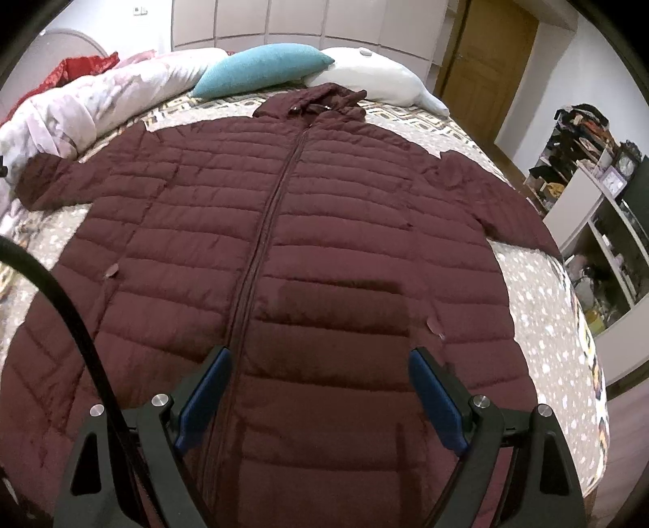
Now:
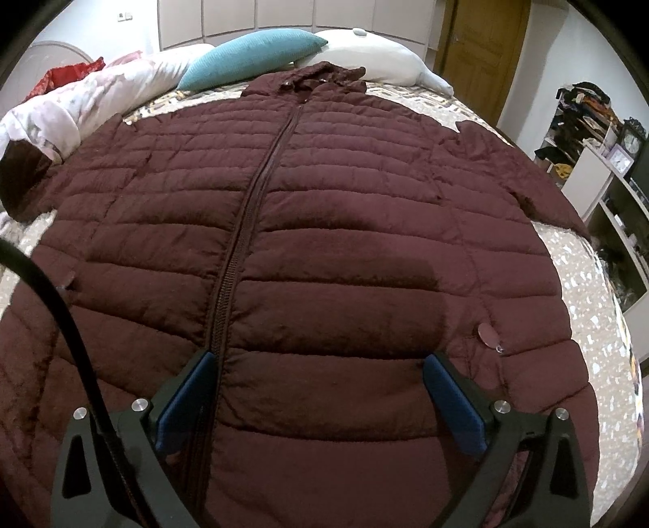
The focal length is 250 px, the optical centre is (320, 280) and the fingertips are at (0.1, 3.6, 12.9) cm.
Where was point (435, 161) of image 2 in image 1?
[414, 191]
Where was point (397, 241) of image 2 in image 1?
[371, 258]
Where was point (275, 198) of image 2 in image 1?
[285, 220]
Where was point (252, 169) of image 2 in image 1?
[267, 193]
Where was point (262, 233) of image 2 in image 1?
[275, 246]
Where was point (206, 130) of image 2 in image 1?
[225, 150]
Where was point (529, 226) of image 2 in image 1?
[486, 248]
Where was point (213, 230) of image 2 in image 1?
[239, 240]
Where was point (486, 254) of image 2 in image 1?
[439, 270]
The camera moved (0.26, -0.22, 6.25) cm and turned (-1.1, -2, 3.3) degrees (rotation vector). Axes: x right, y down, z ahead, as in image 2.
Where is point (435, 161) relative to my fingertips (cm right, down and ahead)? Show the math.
Match in image 1: (414, 191)
Lens distortion: too large to triangulate
Estimated depth ≈ 21.1 cm
Right of the camera ≈ 11.6 cm
Down from the camera ≈ -11.9 cm
Offset = (right, down, depth) − fingertips = (11.6, -11.9, 21.1) − (0.1, 3.6, 12.9) = (11.5, -15.5, 8.2) cm
Between the fingers? no
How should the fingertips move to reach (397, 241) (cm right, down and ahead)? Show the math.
Match in image 1: (371, 258)
Lens distortion: too large to triangulate
Estimated depth ≈ 14.1 cm
Right of the camera ≈ 4.5 cm
Down from the camera ≈ -2.3 cm
Offset = (right, down, depth) − fingertips = (4.5, -2.3, 14.1) − (0.1, 3.6, 12.9) = (4.4, -5.9, 1.2) cm
Between the fingers? no
